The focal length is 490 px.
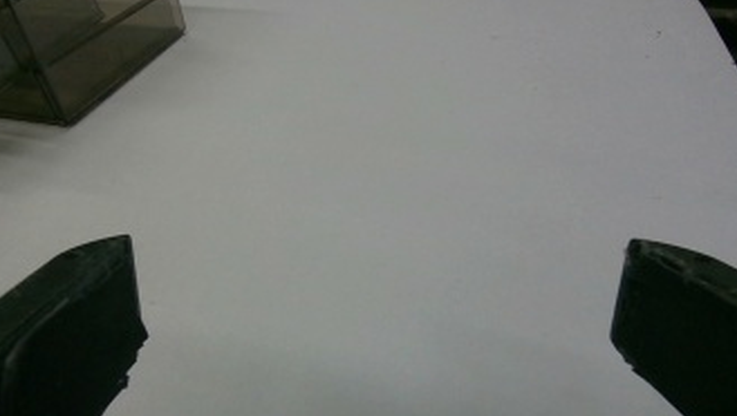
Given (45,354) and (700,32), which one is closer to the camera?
(45,354)

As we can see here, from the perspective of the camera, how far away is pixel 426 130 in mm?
257

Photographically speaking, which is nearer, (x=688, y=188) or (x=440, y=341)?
(x=440, y=341)

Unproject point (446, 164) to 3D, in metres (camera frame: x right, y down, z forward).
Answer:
(0.037, -0.021, 0.237)

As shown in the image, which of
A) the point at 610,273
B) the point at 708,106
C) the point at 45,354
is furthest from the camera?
the point at 708,106

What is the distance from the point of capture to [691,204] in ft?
0.705

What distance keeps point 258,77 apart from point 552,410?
24.6 centimetres

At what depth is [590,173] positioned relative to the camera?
0.231 meters

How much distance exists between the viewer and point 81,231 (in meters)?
0.203

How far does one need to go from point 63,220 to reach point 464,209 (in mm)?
178

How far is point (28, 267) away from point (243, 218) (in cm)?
8.9

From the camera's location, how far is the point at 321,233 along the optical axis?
202 mm

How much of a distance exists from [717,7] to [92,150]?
5.994 feet

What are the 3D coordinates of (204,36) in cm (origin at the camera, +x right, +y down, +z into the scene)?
(-12.1, -12.6, 35.3)

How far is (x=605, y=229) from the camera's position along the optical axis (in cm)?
20.4

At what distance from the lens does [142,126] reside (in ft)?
0.866

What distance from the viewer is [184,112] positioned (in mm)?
274

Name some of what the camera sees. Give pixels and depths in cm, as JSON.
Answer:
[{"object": "box", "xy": [25, 21], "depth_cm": 23.0}]
